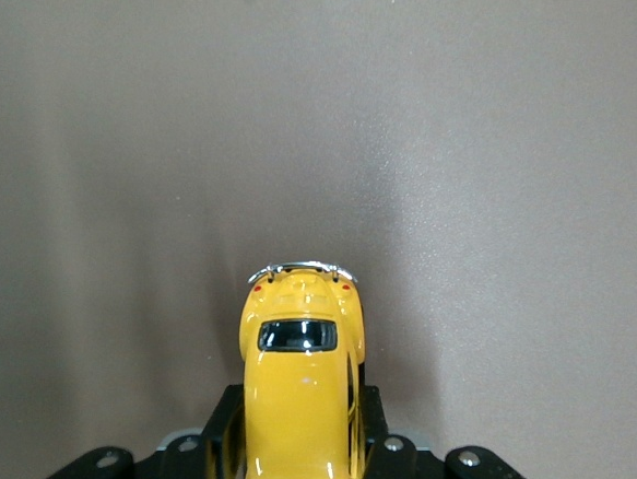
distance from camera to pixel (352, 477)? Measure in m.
I'd say 0.131 metres.

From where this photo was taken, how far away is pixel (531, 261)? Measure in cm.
The camera is 16.4 centimetres from pixel (531, 261).

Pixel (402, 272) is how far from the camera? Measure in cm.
16.7 centimetres from the camera.

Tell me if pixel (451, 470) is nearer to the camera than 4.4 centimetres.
No.

